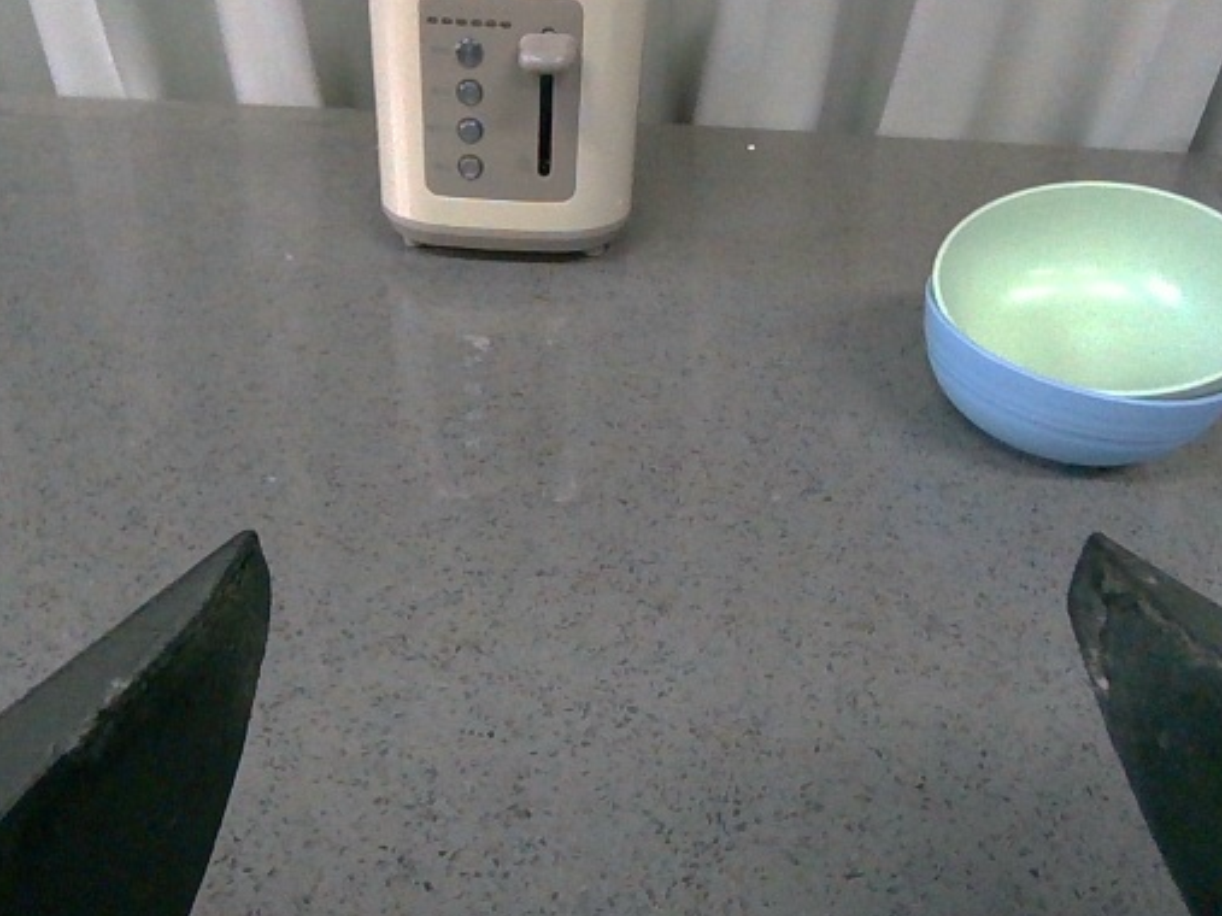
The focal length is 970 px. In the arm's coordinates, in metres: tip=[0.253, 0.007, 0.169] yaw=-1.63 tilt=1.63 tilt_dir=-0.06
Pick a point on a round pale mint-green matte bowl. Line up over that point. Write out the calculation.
Round pale mint-green matte bowl: at (1119, 290)
Going straight down, the gripper lands: below the picture
Gap right in the picture: about 0.256 m
Gap up in the picture: about 0.341 m
Picture right, in the arm's axes = (cos(yaw), sin(yaw)) = (cos(-1.63), sin(-1.63)) = (-0.059, -0.998)
Picture up, in the arm's axes = (-sin(yaw), cos(yaw)) = (0.998, -0.059)
Move = gap right * picture right + gap up * picture up = 0.256 * (-0.059, -0.998) + 0.341 * (0.998, -0.059) = (0.325, -0.276) m
New position = tip + move = (0.253, 0.007) + (0.325, -0.276) = (0.578, -0.269) m
Length of the move = sqrt(0.325^2 + (-0.276)^2) = 0.426 m
Already lined up (within 0.02 m)? 0.426 >= 0.02, so no
